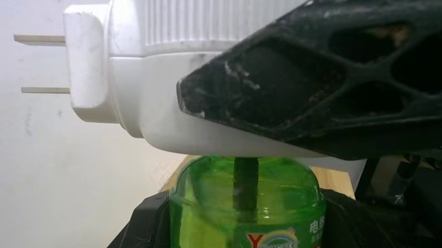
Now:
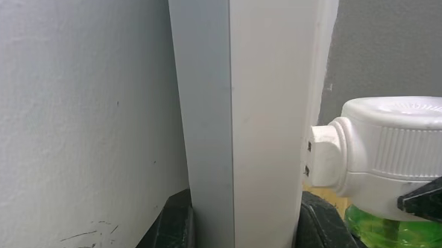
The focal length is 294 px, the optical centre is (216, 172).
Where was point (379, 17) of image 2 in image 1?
out of view
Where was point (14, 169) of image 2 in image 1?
out of view
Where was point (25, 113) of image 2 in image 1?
out of view
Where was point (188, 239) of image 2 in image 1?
on the gripper
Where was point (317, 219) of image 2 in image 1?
on the gripper
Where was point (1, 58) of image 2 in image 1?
out of view
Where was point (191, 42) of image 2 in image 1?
out of view
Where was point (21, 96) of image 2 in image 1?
out of view
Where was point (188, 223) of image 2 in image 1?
on the gripper
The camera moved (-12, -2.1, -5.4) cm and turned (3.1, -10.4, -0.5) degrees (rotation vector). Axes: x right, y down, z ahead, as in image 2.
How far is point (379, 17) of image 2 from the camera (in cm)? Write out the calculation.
Same point in image 1: out of view, so can't triangulate
Estimated depth ≈ 50.4 cm
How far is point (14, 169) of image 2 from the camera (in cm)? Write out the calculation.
Same point in image 1: out of view, so can't triangulate
Estimated depth ≈ 6.8 cm
